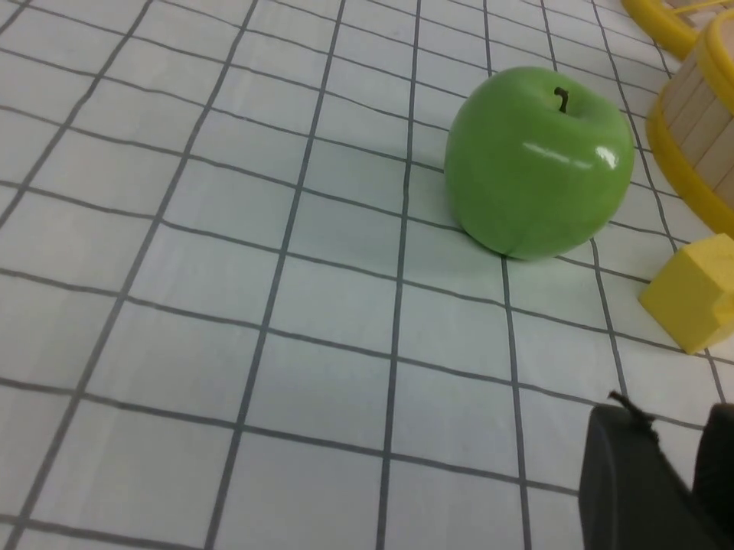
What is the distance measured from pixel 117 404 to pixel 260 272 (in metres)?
0.073

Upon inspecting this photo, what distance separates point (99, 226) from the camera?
0.840 ft

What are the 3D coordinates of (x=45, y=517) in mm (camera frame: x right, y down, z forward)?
(-83, 63, 184)

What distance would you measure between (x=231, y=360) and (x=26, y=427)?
0.062 meters

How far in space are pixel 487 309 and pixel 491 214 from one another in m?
0.039

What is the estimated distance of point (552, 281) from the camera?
0.998 ft

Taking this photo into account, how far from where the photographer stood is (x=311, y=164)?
0.314 meters

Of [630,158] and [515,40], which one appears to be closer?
[630,158]

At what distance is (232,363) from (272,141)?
12.5 centimetres

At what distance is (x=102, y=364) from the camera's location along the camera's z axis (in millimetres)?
219

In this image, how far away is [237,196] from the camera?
286 mm

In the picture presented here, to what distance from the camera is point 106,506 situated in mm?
190

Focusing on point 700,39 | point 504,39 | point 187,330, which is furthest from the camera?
point 504,39

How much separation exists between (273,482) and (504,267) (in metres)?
0.145

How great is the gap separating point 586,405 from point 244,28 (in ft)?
0.863

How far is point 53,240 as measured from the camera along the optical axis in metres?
0.247

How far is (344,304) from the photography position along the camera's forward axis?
0.262 m

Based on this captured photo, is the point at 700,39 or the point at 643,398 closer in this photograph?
the point at 643,398

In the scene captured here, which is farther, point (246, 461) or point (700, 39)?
point (700, 39)

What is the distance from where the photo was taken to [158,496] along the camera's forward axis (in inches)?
7.69

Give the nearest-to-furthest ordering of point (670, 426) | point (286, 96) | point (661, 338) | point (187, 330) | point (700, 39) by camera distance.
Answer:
point (187, 330)
point (670, 426)
point (661, 338)
point (286, 96)
point (700, 39)

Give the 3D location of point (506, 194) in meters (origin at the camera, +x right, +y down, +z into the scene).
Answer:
(0.055, -0.032, 0.272)

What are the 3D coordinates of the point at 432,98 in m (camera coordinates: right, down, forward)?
(0.036, -0.098, 0.382)
